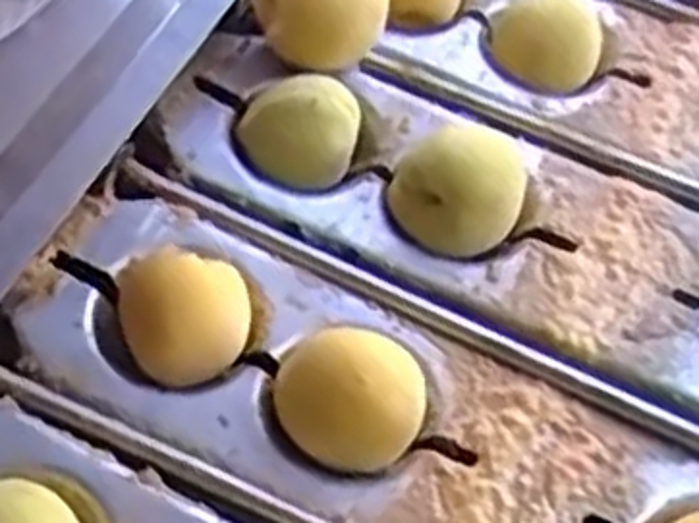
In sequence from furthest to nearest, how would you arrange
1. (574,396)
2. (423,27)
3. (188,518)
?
(423,27) → (574,396) → (188,518)

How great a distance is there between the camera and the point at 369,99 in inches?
27.80

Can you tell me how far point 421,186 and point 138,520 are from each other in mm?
230

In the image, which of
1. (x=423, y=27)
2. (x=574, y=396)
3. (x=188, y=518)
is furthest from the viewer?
(x=423, y=27)

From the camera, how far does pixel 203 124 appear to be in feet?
2.22

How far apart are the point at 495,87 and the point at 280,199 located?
0.491 ft

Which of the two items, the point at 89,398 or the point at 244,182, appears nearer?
the point at 89,398

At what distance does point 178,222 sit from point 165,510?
0.16m

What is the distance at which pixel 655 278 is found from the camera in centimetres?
65.2

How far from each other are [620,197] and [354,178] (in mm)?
142

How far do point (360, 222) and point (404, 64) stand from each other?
0.12 metres

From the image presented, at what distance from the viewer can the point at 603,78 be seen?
0.73 m

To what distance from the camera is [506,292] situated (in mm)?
639

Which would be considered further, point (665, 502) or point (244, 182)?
point (244, 182)

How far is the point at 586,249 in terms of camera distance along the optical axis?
2.156ft

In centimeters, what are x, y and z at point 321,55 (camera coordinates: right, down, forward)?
(-1.5, -11.0, 67.3)

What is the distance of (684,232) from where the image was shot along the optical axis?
67.3 cm

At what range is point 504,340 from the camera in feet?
2.03

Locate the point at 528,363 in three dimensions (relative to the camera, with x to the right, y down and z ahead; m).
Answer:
(0.086, 0.049, 0.612)

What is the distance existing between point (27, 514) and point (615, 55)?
0.44 meters

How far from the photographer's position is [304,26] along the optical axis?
0.67 meters

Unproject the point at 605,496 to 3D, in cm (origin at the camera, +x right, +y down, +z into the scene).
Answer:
(11.7, 10.8, 58.0)

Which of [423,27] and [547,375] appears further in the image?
[423,27]
